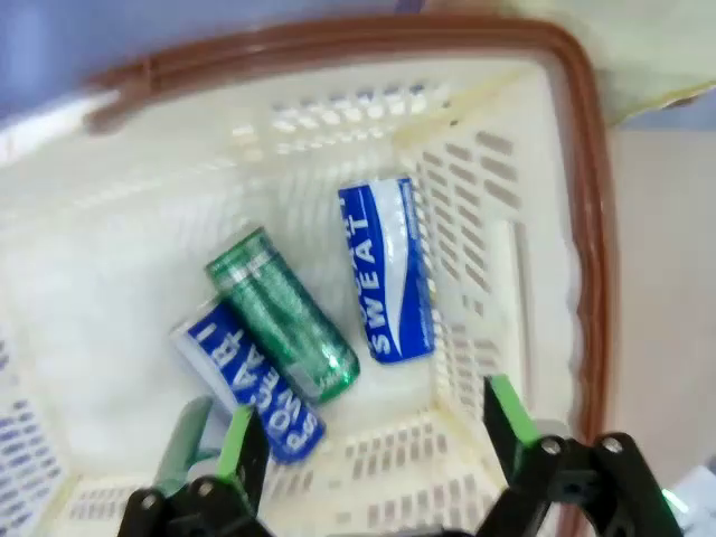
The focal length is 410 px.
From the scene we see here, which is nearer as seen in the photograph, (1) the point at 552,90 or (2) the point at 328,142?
(1) the point at 552,90

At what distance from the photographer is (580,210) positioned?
4.85 inches

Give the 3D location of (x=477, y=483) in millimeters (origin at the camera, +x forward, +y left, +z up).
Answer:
(244, -81, -142)

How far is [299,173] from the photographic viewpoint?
291mm

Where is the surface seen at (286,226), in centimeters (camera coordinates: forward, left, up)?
(29.8, 5.3, 3.6)

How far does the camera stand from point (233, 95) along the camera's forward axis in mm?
109

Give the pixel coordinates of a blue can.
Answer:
(386, 270)

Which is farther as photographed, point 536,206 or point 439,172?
point 439,172

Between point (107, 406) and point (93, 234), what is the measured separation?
0.149 metres

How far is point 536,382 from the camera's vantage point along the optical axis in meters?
0.173

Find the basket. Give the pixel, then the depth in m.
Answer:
(590, 214), 0.122 m

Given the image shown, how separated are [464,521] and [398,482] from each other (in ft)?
0.205

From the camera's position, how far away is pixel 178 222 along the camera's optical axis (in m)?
0.282

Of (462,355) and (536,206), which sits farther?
(462,355)

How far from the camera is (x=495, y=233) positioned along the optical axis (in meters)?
0.188

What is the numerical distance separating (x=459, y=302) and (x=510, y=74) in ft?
0.513

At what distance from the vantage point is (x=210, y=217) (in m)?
0.286

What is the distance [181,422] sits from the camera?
27.8 cm

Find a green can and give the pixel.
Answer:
[288, 319]

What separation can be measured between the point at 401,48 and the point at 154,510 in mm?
138
